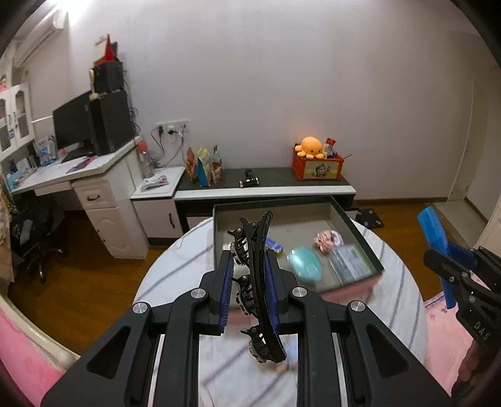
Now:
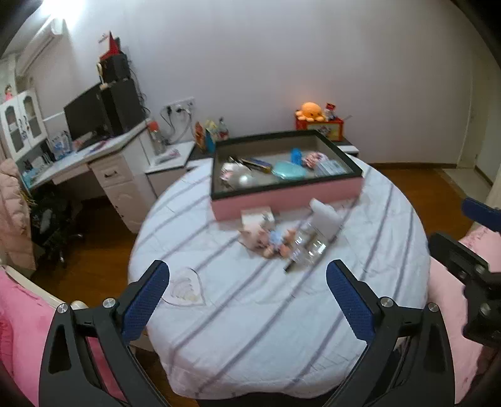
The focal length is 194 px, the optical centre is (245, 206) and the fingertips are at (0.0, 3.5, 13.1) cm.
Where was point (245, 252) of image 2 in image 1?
[255, 366]
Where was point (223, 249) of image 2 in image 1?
[232, 361]
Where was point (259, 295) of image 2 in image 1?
out of view
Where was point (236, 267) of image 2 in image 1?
[247, 381]
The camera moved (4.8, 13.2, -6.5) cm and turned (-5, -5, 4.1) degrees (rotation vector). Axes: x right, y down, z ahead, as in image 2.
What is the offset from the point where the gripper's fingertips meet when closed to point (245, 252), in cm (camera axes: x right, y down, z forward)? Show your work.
Same point in image 1: (255, 366)
Lens distortion: too large to triangulate
Depth by eye ~ 27.8 cm
Right of the camera ~ -0.1 cm
Down from the camera ~ 6.8 cm
Offset = (right, down, depth) - fingertips = (-0.1, 6.8, 27.8) - (0.0, 3.5, 13.1) = (-0.1, 3.3, 14.7) cm
Between the fingers? no
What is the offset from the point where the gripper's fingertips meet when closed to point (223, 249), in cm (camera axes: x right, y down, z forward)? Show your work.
Same point in image 1: (232, 361)
Lens distortion: too large to triangulate
Depth by eye ~ 28.7 cm
Right of the camera ~ -3.4 cm
Down from the camera ~ 6.5 cm
Offset = (right, down, depth) - fingertips = (-3.4, 6.5, 28.7) - (0.0, 3.5, 13.1) = (-3.4, 3.0, 15.6) cm
Between the fingers? no
